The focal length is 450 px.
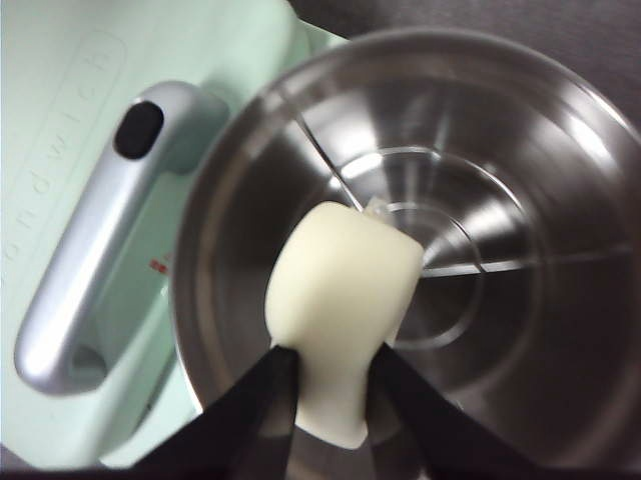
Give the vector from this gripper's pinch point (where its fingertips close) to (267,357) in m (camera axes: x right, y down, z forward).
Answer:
(-0.015, -0.002, -0.019)

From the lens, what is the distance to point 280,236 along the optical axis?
176 millimetres

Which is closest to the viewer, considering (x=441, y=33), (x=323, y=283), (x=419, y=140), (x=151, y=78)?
(x=323, y=283)

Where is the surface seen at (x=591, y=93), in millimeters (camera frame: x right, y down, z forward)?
(75, -41, 129)

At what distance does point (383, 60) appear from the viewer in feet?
0.48

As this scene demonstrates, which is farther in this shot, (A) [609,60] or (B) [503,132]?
(A) [609,60]

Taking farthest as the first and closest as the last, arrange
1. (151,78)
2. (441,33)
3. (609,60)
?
(609,60) → (151,78) → (441,33)

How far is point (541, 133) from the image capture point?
0.488ft

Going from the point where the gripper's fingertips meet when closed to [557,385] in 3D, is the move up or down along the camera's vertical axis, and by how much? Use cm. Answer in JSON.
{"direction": "down", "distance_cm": 2.2}

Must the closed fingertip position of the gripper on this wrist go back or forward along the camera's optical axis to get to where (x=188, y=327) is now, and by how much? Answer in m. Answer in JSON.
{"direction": "forward", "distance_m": 0.026}

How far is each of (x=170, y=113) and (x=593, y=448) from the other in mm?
182

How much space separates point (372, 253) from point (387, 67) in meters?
0.07

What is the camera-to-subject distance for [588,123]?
136 mm

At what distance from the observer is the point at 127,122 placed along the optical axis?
168mm

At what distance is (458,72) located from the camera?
0.15 metres

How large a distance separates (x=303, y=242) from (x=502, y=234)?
0.10 metres

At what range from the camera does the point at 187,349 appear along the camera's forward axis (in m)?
0.15

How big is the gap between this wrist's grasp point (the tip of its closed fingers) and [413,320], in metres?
0.08

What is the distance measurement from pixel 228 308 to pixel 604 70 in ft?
0.83

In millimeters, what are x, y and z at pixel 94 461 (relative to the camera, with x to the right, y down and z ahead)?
(-112, 107, 217)

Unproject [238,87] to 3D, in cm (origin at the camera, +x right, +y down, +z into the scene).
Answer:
(-4.0, -6.8, 20.3)

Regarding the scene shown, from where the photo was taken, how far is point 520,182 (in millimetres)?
167

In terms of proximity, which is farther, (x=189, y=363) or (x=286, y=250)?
(x=189, y=363)

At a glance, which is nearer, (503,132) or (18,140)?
(503,132)

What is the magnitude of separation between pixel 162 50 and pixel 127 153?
69 millimetres

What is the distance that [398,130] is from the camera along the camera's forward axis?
0.17 m

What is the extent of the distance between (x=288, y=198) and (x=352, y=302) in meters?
0.08
